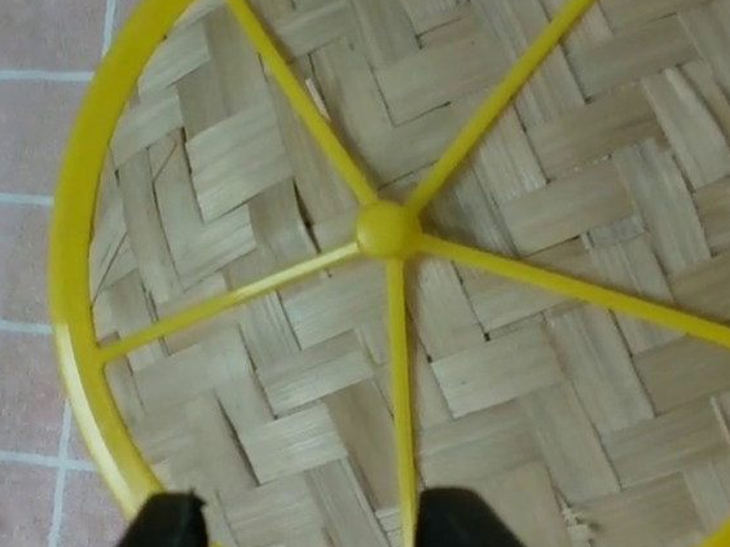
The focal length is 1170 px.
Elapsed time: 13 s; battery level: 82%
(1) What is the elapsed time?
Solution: 13 s
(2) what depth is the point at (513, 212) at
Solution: about 0.290 m
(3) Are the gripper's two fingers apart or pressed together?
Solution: The two gripper fingers are apart.
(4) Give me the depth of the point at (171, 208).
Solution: about 0.326 m
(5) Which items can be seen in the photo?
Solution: A yellow spoked ring with a central hub, a woven surface, pinkish tiles and two dark gripper tips are visible.
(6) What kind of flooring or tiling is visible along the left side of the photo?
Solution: Pinkish tiles with pale grout lines are visible along the left side.
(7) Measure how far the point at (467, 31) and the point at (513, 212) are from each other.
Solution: about 0.049 m
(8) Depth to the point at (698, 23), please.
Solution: about 0.292 m
